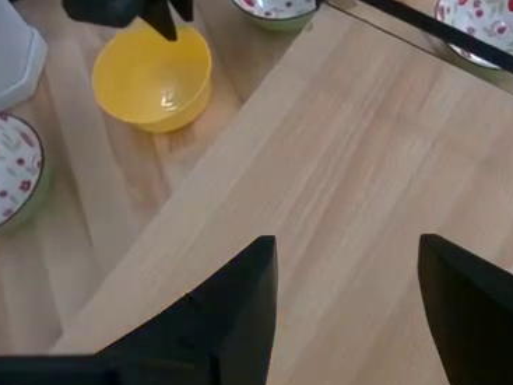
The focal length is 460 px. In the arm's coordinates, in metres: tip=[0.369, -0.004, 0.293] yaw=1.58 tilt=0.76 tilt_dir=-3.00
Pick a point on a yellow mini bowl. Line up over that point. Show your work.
Yellow mini bowl: pixel (151, 70)
Going straight down, the gripper lands at: (368, 326)
Offset right in the picture ~ -0.221 m
Offset up in the picture ~ 0.272 m
Picture right, in the arm's axes = (cos(yaw), sin(yaw)) = (cos(1.58), sin(1.58)) = (-0.009, 1.000)
Picture up, in the arm's axes = (-sin(yaw), cos(yaw)) = (-1.000, -0.009)
Move = offset right * picture right + offset up * picture up = -0.221 * (-0.009, 1.000) + 0.272 * (-1.000, -0.009) = (-0.270, -0.223) m
Goal = tip + move = (0.369, -0.004) + (-0.270, -0.223) = (0.099, -0.227) m
Distance to move = sqrt((-0.270)**2 + (-0.223)**2) = 0.350 m
Lined up already (within 0.02 m)? 0.350 >= 0.02, so no
